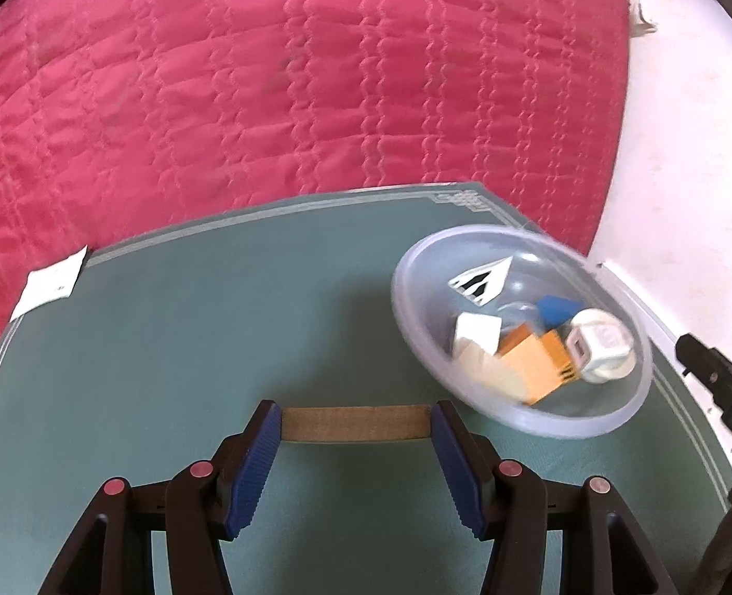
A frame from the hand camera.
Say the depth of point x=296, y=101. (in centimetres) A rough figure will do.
37 cm
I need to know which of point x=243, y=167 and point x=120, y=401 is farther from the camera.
Point x=243, y=167
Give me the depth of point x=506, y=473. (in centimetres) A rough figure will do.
7 cm
